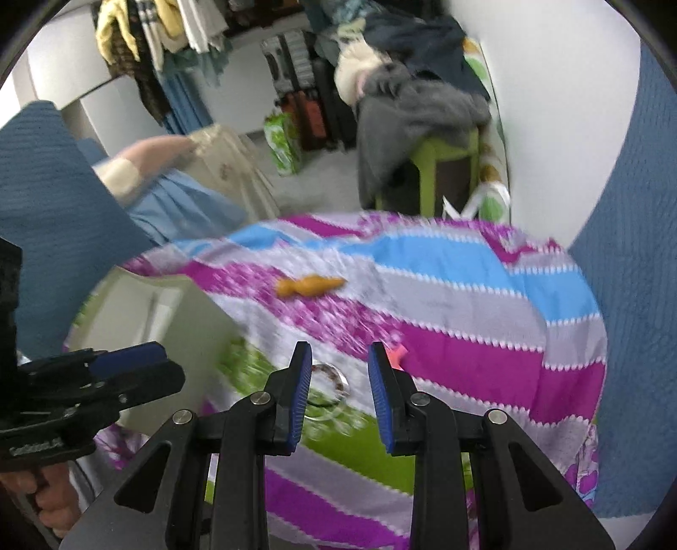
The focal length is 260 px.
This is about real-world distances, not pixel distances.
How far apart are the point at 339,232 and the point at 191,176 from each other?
1.453 feet

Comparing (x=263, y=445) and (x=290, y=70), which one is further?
(x=290, y=70)

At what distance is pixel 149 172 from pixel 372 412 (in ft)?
2.010

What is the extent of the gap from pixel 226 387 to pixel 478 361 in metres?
0.283

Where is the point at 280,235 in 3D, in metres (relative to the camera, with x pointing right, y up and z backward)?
(-0.100, 0.084, -0.452)

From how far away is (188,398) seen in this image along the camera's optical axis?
240 mm

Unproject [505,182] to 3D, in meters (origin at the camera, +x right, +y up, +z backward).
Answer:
(0.485, 0.287, -0.590)

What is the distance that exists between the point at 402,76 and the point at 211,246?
24.64 inches

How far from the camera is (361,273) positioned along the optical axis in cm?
31.8

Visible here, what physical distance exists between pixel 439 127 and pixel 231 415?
606 mm

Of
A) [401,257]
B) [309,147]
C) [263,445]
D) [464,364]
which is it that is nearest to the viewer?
[263,445]

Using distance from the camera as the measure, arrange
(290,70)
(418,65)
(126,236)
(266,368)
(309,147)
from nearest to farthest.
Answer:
(266,368), (126,236), (418,65), (290,70), (309,147)

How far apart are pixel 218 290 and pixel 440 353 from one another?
1.039ft

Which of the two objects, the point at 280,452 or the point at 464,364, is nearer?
the point at 280,452

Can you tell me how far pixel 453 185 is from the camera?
63.6cm

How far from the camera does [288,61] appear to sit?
105.5cm

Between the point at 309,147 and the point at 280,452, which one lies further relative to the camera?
the point at 309,147

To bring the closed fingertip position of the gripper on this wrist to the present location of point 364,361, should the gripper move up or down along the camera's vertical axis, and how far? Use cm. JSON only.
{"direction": "down", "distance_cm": 4.8}

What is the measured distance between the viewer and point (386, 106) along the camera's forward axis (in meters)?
0.531

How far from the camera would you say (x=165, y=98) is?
44.41 inches

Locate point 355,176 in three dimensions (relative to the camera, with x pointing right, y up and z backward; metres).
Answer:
(0.098, 0.555, -1.287)

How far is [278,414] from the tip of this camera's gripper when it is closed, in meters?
0.059

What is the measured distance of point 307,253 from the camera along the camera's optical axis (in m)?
0.371

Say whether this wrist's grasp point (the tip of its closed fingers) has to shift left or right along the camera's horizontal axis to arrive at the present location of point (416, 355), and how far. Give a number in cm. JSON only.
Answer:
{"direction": "right", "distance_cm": 8.4}

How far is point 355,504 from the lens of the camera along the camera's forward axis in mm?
173

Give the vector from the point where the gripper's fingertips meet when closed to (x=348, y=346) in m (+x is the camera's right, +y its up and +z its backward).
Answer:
(0.012, -0.034, -0.149)

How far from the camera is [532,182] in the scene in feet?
1.512
